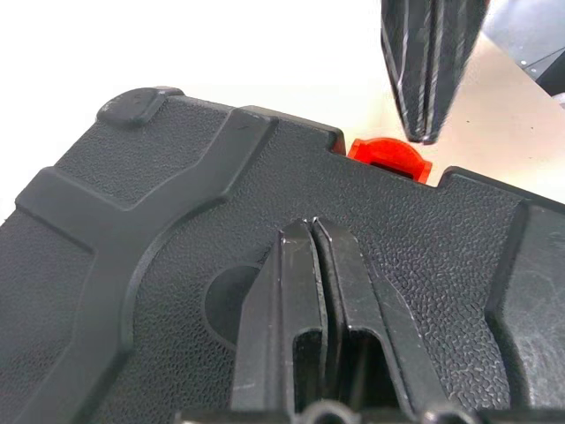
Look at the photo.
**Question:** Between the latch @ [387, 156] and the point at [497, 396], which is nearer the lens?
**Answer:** the point at [497, 396]

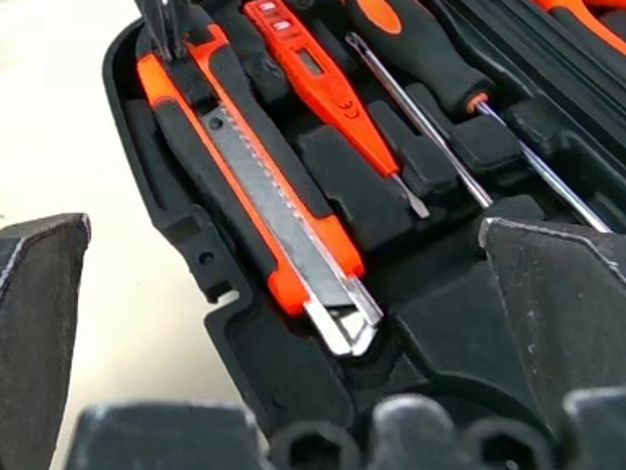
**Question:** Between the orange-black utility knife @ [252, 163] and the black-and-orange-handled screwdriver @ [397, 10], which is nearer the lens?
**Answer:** the orange-black utility knife

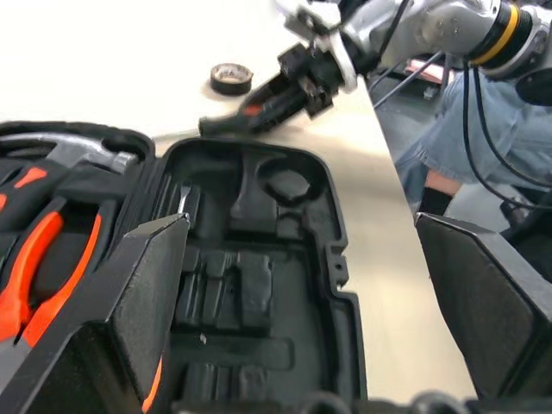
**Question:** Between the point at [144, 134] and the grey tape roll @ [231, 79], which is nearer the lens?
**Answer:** the point at [144, 134]

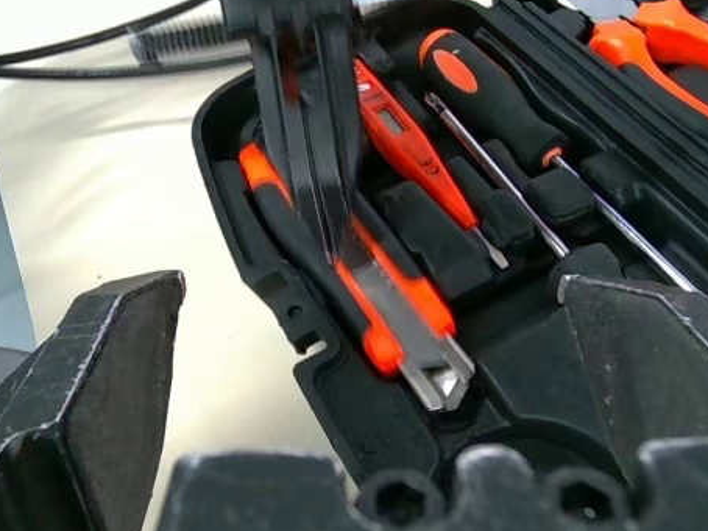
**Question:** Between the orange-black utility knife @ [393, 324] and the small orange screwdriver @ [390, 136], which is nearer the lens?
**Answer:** the orange-black utility knife

